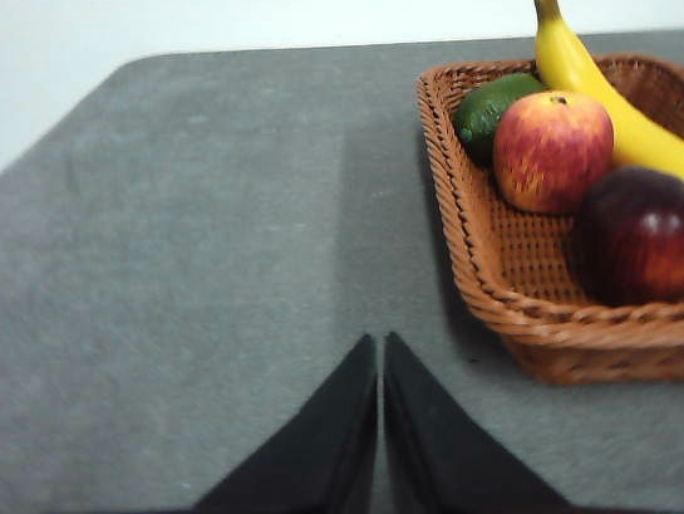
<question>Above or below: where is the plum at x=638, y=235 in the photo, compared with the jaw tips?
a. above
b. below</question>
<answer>a.</answer>
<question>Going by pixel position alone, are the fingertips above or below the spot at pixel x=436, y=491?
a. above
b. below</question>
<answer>a.</answer>
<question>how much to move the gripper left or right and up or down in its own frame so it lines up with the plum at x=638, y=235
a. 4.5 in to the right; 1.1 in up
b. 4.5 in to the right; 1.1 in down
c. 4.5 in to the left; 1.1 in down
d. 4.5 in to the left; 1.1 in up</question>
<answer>b.</answer>
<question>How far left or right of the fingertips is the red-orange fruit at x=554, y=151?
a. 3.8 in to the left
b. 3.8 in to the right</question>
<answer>b.</answer>
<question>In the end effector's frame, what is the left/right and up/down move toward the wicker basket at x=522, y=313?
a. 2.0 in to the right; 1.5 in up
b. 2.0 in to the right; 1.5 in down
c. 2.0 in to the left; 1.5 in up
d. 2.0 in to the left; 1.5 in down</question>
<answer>b.</answer>
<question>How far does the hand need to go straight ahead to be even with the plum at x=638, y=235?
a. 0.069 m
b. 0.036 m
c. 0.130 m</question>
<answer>c.</answer>
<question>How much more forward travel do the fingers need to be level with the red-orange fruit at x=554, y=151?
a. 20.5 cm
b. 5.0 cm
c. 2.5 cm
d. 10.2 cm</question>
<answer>a.</answer>
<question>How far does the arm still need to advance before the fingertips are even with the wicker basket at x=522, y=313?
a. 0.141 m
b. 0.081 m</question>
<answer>b.</answer>
